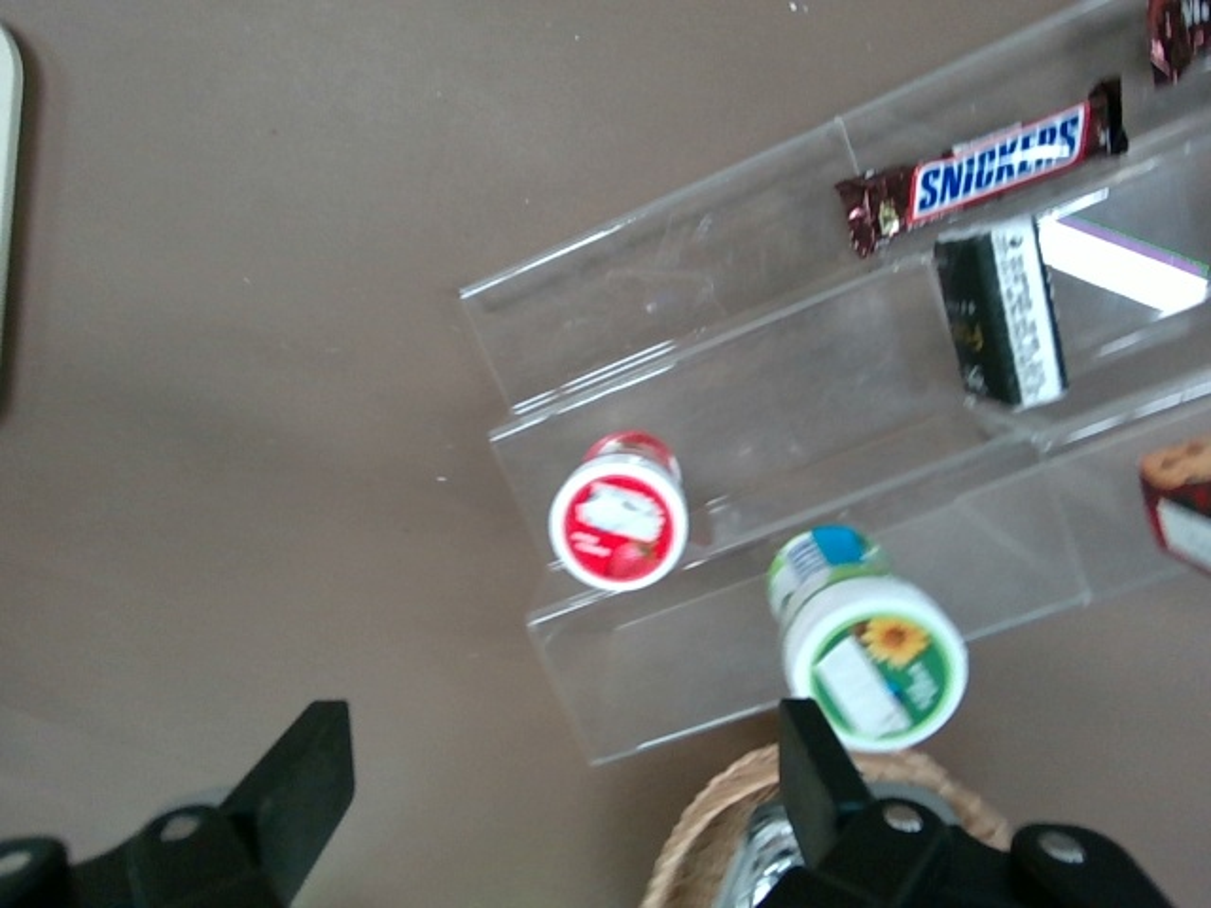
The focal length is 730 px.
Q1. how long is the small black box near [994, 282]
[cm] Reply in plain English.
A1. Around 7.4 cm, longest side.

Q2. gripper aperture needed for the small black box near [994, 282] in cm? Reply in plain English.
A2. Around 4.1 cm across.

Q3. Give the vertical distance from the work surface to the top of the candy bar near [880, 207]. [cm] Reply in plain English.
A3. It reaches 4.8 cm.

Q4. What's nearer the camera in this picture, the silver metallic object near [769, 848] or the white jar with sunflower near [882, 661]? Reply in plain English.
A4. It's the white jar with sunflower.

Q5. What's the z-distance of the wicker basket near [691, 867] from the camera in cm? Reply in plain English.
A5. Close to 48.0 cm.

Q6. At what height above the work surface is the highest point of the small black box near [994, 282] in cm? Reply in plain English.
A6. It reaches 14.3 cm.

